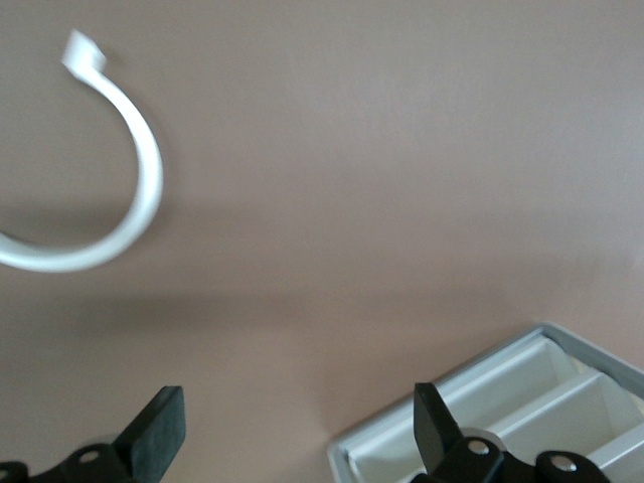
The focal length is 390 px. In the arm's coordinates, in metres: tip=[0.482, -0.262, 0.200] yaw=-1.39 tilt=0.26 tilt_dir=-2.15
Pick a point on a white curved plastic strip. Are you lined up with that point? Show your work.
White curved plastic strip: pixel (84, 59)
Going straight down, the gripper lands at: (270, 255)
Offset right in the picture: about -0.128 m
Offset up in the picture: about 0.162 m
Picture right, in the arm's axes = (cos(yaw), sin(yaw)) = (cos(-1.39), sin(-1.39)) = (0.180, -0.984)
Picture up, in the arm's axes = (-sin(yaw), cos(yaw)) = (0.984, 0.180)
Move = offset right * picture right + offset up * picture up = -0.128 * (0.180, -0.984) + 0.162 * (0.984, 0.180) = (0.136, 0.155) m
Target = tip + move = (0.482, -0.262) + (0.136, 0.155) = (0.618, -0.107) m
Length of the move = sqrt(0.136^2 + 0.155^2) = 0.206 m
Lined up (within 0.02 m)? 0.206 >= 0.02, so no
